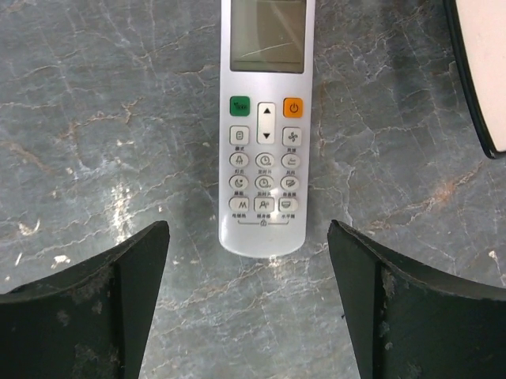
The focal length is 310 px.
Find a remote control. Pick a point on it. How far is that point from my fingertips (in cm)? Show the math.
Where the fingertips would meet: pixel (246, 227), depth ≈ 14.9 cm
Remote control: pixel (266, 70), depth ≈ 15.0 cm
Ahead = object depth - fingertip depth = 15.0 - 14.9 = 0.1 cm
Right of the fingertips ≈ 0.9 cm
Down from the fingertips ≈ -7.6 cm
Distance = sqrt(ahead^2 + right^2 + down^2) = sqrt(0.1^2 + 0.9^2 + (-7.6)^2) = 7.7 cm
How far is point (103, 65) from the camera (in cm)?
16.3
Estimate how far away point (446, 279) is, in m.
0.078
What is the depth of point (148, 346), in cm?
18.7
